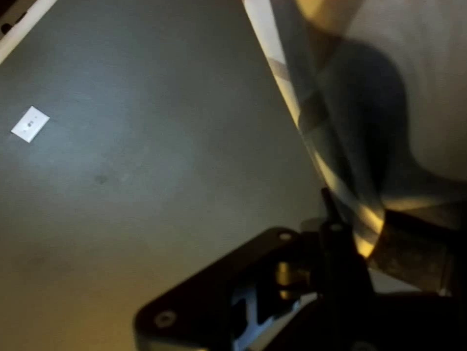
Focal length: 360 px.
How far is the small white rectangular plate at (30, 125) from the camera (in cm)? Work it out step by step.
True span ≈ 12.2 cm
Edges: (20, 137), (40, 111)
Span in the image = √((40 − 20)² + (137 − 111)²) = 33 px
Distance = focal length × true span ÷ span in the image = 360 × 12.2 ÷ 33 = 133.1 cm
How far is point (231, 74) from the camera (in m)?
1.49
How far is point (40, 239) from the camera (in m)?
1.35
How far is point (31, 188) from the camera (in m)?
1.35
